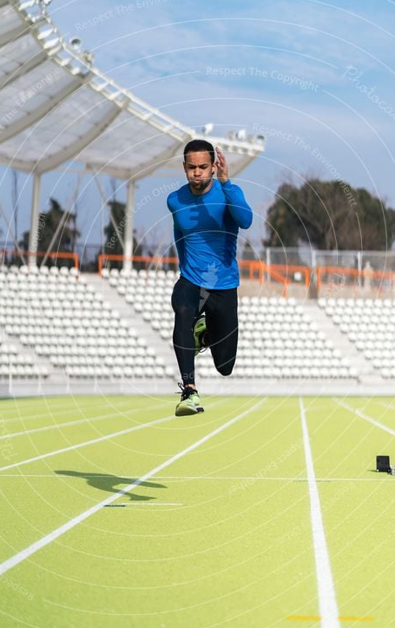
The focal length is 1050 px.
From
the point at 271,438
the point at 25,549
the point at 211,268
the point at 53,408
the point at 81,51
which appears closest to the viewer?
the point at 25,549

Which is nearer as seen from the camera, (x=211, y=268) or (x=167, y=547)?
(x=167, y=547)

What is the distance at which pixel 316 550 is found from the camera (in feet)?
22.2

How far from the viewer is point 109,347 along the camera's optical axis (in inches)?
1541

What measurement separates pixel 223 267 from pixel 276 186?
642 inches

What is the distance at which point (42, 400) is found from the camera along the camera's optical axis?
32180 millimetres

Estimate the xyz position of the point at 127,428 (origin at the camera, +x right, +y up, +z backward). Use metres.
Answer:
(-1.38, -2.24, -20.57)

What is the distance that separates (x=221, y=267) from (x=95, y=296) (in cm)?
3382

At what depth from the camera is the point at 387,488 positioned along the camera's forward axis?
33.6 ft

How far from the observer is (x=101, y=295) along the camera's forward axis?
42.0 meters

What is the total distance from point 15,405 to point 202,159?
22.7m

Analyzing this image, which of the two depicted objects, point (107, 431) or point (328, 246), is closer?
point (107, 431)

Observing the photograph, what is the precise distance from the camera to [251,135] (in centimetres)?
4346

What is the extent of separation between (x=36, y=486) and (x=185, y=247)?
11.3 ft

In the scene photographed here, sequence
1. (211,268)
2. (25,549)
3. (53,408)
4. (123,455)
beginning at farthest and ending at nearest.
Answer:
(53,408) > (123,455) > (211,268) > (25,549)

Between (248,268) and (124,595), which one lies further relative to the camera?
(248,268)

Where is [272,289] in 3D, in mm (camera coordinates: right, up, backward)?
(3128, 1019, -43969)

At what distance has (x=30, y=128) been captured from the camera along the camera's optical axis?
38.4 metres

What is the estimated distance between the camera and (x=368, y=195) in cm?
5356

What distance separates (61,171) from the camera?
45.3m

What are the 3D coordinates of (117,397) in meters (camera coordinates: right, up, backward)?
(-2.71, -2.83, -35.66)

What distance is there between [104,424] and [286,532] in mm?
14807

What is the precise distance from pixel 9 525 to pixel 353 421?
15.9 metres
